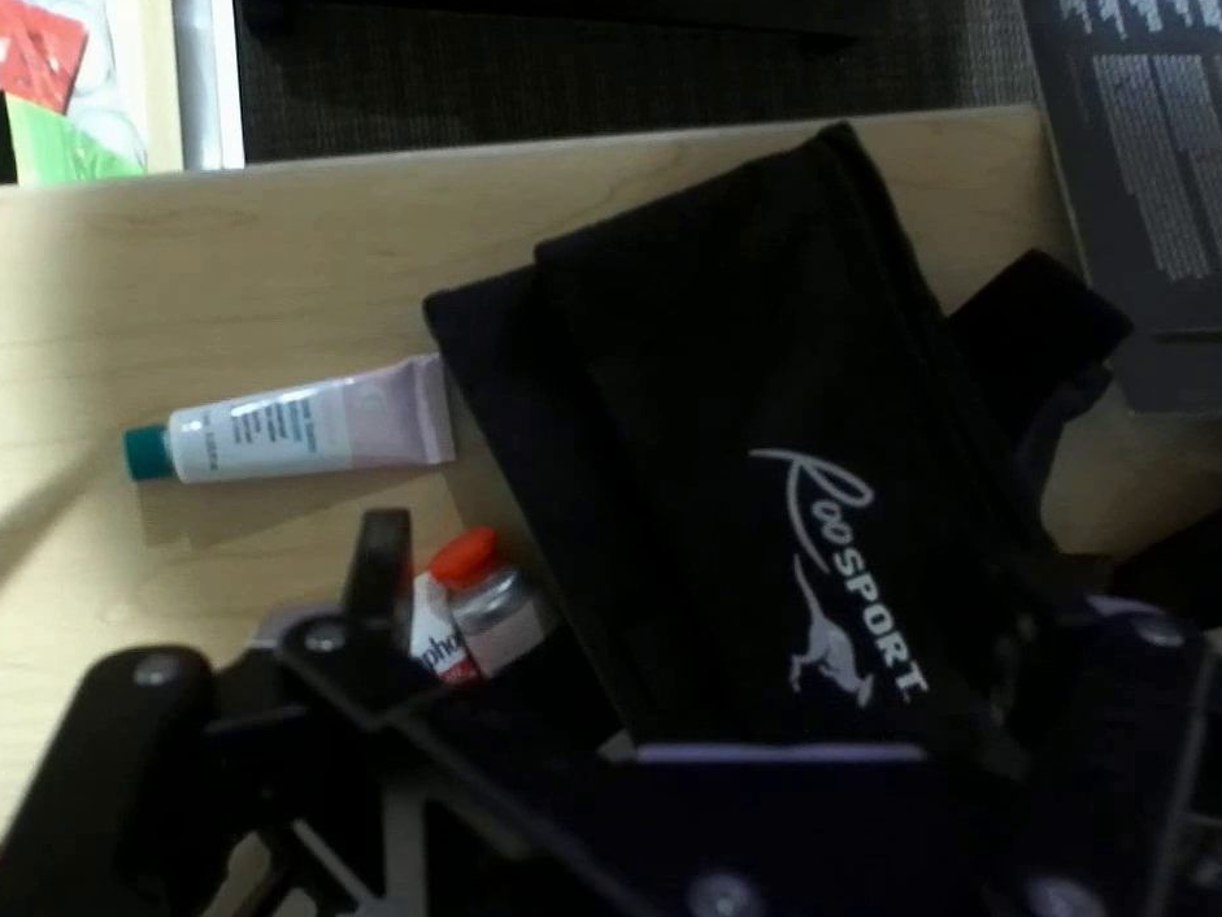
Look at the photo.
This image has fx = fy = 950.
Q1. Give the pixel coordinates of the orange-capped bottle. It may not be in the frame, in which case answer "missing".
A1. (496,611)

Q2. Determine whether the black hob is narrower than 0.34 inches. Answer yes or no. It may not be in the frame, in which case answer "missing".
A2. missing

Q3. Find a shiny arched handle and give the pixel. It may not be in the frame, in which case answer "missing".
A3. missing

Q4. Locate a tube with one point. It may not be in the frame, in which case answer "missing".
A4. (295,425)

